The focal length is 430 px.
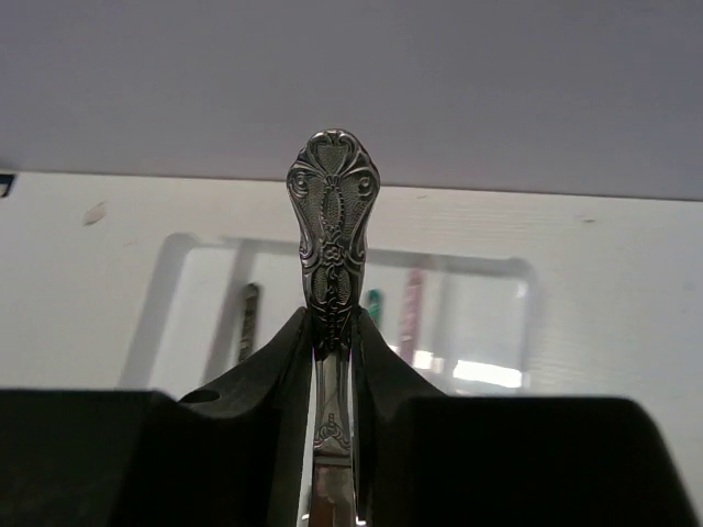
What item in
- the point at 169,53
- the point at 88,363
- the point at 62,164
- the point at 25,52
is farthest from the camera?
the point at 62,164

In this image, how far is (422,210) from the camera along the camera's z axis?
0.380 m

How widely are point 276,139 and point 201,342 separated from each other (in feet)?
0.639

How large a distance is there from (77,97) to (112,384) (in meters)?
0.261

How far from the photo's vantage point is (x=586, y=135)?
281 millimetres

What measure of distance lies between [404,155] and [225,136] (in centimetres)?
15.5

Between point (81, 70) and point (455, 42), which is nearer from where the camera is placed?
point (455, 42)

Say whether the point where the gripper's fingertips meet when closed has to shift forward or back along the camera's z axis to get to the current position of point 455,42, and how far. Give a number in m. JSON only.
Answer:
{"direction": "forward", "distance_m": 0.080}

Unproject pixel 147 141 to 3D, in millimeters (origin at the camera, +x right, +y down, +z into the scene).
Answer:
(-194, -122, 405)

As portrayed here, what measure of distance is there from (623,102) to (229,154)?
31.3cm

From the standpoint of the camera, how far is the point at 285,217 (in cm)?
41.7

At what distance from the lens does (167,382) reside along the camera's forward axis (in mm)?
393

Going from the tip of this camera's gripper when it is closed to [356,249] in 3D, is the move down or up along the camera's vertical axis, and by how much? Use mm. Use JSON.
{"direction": "up", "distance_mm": 22}

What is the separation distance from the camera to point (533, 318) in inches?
12.80

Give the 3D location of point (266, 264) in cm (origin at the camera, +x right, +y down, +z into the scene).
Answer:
(-8.0, -0.6, 40.2)

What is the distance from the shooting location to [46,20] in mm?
273

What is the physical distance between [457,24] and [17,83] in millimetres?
359

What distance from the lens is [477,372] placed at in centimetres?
32.4

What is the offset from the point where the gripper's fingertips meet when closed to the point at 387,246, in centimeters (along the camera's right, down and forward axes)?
(3.5, -3.6, 20.6)

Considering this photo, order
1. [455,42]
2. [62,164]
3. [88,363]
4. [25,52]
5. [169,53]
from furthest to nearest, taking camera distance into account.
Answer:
[62,164], [88,363], [25,52], [169,53], [455,42]

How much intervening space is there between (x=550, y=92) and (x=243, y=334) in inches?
11.68

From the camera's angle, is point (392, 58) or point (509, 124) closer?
point (392, 58)

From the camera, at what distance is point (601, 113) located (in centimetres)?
25.9

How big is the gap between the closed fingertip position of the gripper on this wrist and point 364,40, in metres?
0.171

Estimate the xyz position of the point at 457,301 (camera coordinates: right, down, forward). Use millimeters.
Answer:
(84, 25, 344)

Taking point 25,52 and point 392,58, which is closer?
point 392,58

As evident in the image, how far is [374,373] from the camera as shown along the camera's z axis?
0.088 meters
